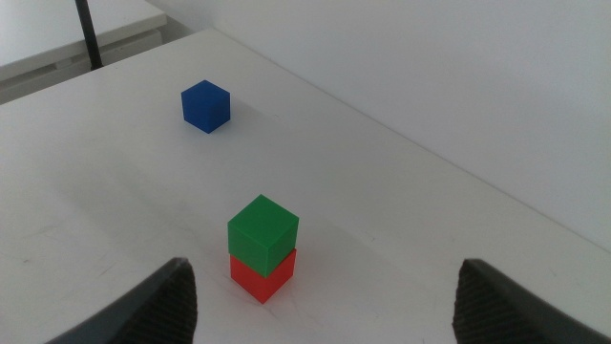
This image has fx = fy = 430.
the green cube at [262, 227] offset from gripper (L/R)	left: 5.0 cm
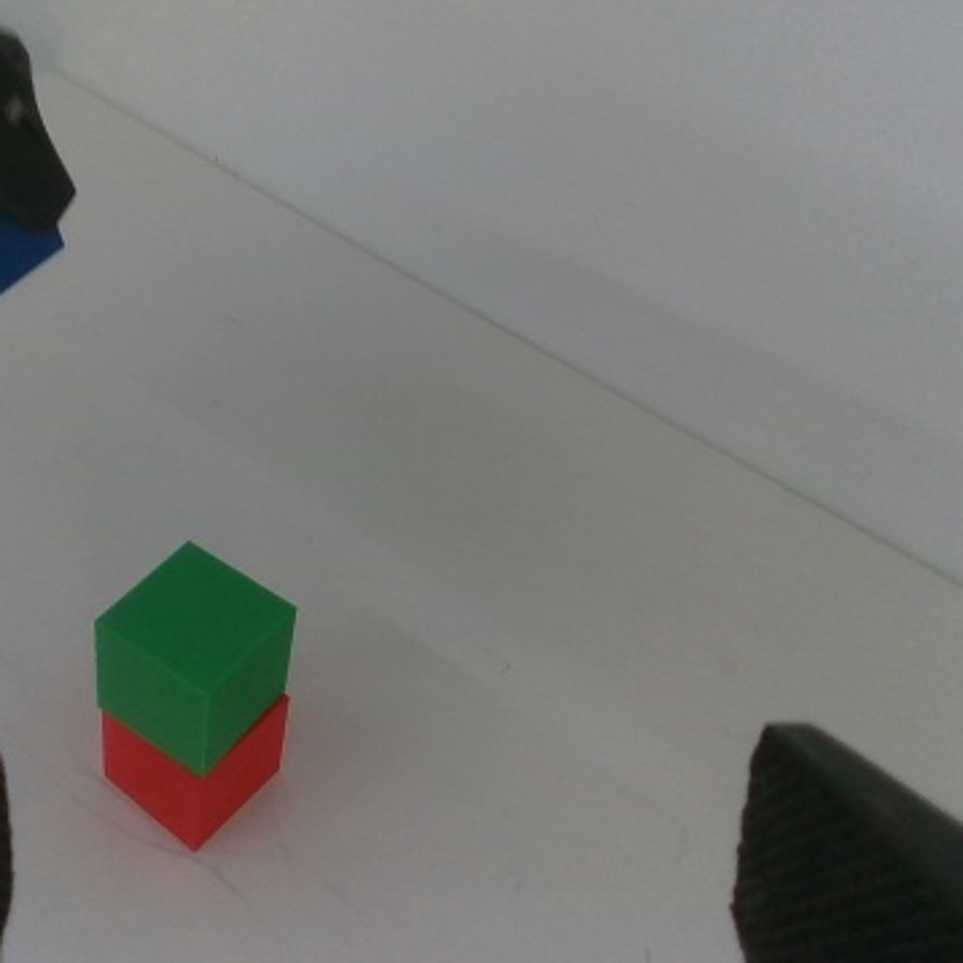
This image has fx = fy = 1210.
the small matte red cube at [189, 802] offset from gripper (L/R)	left: 5.6 cm
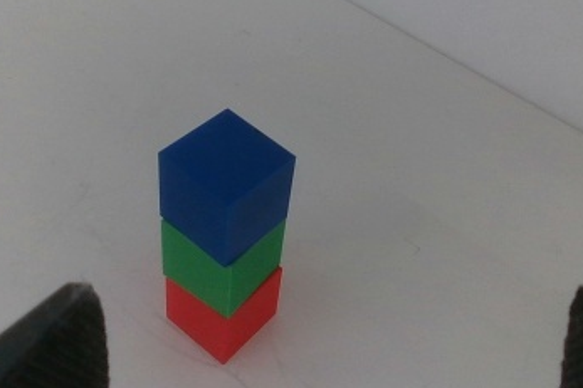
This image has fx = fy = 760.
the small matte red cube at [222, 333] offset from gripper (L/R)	left: 5.4 cm
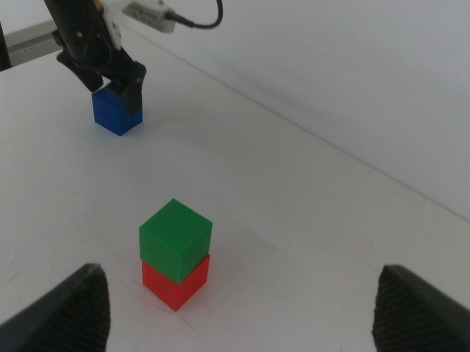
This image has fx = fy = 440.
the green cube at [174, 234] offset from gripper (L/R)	left: 5.1 cm
